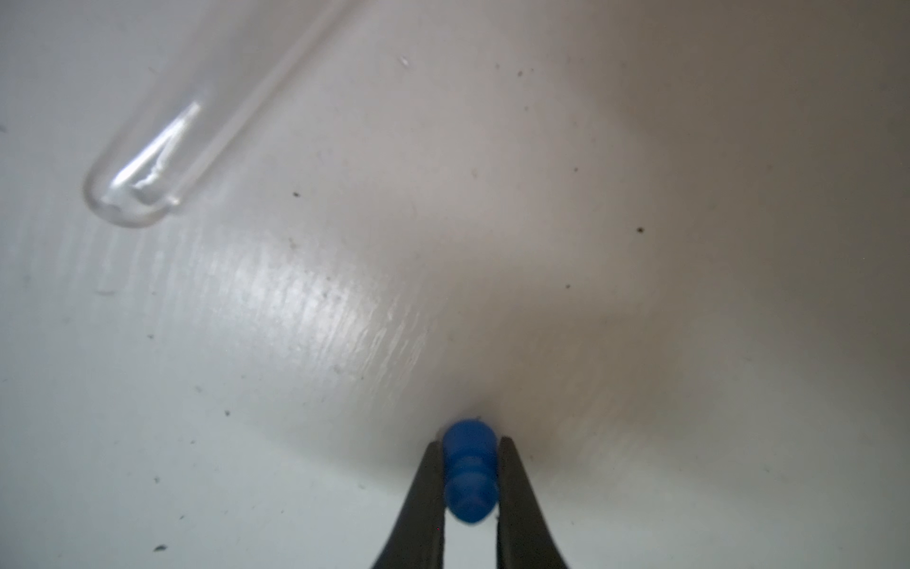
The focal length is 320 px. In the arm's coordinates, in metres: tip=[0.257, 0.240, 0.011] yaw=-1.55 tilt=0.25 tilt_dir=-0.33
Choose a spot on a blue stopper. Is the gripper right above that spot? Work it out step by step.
Blue stopper: pixel (469, 439)
Spot straight below the gripper: (464, 460)
Error right in the image ≈ 0.002 m
Error up in the image ≈ 0.008 m
Image right, in the arm's axes = (cos(yaw), sin(yaw)) = (cos(-1.55), sin(-1.55)) = (0.021, -1.000)
Image up, in the arm's axes = (-sin(yaw), cos(yaw)) = (1.000, 0.021)
Move = error right × image right + error up × image up = 0.002 × (0.021, -1.000) + 0.008 × (1.000, 0.021) = (0.008, -0.002) m
Goal = tip + move = (0.257, 0.240) + (0.008, -0.002) = (0.265, 0.238) m
Length of the move = √(0.008² + (-0.002)²) = 0.008 m
Lined up (within 0.02 m)? 0.008 < 0.02, so yes
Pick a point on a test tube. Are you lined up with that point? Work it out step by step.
Test tube: pixel (251, 40)
Spot straight below the gripper: (464, 460)
Error right in the image ≈ -0.046 m
Error up in the image ≈ 0.102 m
Image right, in the arm's axes = (cos(yaw), sin(yaw)) = (cos(-1.55), sin(-1.55)) = (0.021, -1.000)
Image up, in the arm's axes = (-sin(yaw), cos(yaw)) = (1.000, 0.021)
Move = error right × image right + error up × image up = -0.046 × (0.021, -1.000) + 0.102 × (1.000, 0.021) = (0.101, 0.048) m
Goal = tip + move = (0.257, 0.240) + (0.101, 0.048) = (0.358, 0.288) m
Length of the move = √(0.101² + 0.048²) = 0.112 m
Lined up (within 0.02 m)? 0.112 ≥ 0.02, so no
